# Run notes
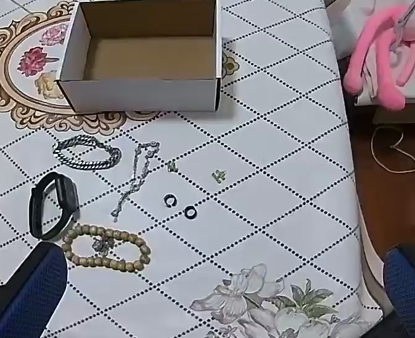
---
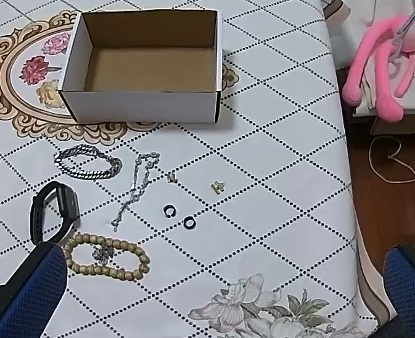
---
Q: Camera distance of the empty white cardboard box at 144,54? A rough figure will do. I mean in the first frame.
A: The picture puts the empty white cardboard box at 144,54 at a depth of 48 cm.
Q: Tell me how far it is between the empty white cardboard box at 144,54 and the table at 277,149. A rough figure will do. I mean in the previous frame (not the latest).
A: The table at 277,149 lies at a distance from the empty white cardboard box at 144,54 of about 21 cm.
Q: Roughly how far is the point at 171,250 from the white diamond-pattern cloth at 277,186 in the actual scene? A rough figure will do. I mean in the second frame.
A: The distance of the point at 171,250 from the white diamond-pattern cloth at 277,186 is about 14 cm.
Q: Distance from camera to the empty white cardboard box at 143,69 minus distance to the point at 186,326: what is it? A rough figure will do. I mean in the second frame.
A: From the viewpoint, the empty white cardboard box at 143,69 is farther than the point at 186,326 by approximately 11 cm.
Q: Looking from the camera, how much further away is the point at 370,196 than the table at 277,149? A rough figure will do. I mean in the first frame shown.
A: The point at 370,196 is more remote from the camera than the table at 277,149 by 44 cm.
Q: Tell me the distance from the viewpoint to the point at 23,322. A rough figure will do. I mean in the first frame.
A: The point at 23,322 appears at a camera distance of 8 cm.
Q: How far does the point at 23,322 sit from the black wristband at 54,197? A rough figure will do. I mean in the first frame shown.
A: The estimated distance from the point at 23,322 to the black wristband at 54,197 is 35 cm.
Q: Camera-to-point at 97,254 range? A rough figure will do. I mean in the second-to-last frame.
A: Looking through the camera, the point at 97,254 is about 39 cm away.
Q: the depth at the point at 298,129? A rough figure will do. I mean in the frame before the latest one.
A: Looking through the camera, the point at 298,129 is about 45 cm away.
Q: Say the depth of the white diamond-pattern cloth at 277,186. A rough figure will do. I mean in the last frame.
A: The range from the camera to the white diamond-pattern cloth at 277,186 is 43 cm.
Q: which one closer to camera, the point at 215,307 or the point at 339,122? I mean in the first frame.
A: Comparing how far the point at 215,307 and the point at 339,122 are from the camera, the nearer is the point at 215,307.
